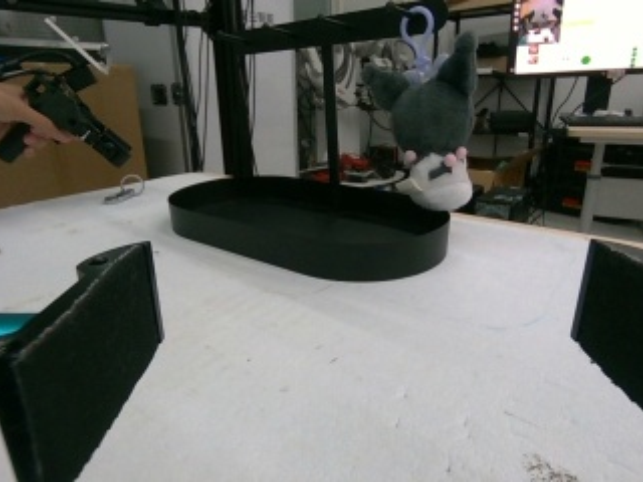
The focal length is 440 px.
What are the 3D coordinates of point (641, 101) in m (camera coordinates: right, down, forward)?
(1.747, -0.762, 2.369)

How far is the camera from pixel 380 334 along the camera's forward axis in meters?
0.25

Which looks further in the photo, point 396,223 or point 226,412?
point 396,223

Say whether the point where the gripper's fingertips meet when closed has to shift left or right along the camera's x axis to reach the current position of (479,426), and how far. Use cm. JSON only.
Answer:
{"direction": "right", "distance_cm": 5.7}

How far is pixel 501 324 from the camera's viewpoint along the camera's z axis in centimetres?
25.5

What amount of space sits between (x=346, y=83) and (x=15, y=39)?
1835 millimetres

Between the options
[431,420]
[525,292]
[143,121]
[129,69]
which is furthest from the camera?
[143,121]

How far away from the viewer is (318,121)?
3.09 metres

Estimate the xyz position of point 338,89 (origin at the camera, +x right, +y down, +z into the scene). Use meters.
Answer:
(0.112, -0.995, 2.859)

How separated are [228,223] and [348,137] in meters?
2.98

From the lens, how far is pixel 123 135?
1.96 metres

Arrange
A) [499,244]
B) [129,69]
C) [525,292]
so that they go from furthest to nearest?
[129,69]
[499,244]
[525,292]

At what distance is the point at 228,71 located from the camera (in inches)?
54.85

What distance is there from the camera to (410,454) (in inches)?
6.59

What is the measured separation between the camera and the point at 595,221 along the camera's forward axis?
2389mm

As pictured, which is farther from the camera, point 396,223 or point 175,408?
point 396,223

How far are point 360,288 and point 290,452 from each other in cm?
14.9

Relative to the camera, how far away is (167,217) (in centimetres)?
48.3

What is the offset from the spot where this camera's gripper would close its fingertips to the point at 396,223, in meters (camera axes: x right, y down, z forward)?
(0.066, -0.023, 0.317)

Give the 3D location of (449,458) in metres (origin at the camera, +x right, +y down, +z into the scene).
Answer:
(0.049, 0.083, 0.166)

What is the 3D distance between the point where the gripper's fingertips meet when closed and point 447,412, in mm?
112

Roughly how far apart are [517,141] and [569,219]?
66.7 centimetres

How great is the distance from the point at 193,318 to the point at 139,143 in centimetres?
197.0

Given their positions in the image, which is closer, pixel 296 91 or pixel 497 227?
pixel 497 227

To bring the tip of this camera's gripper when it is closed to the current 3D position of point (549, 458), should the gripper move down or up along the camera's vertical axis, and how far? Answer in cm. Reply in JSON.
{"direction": "down", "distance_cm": 7.6}

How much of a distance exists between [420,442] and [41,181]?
202.1 cm

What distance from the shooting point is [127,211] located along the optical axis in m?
0.51
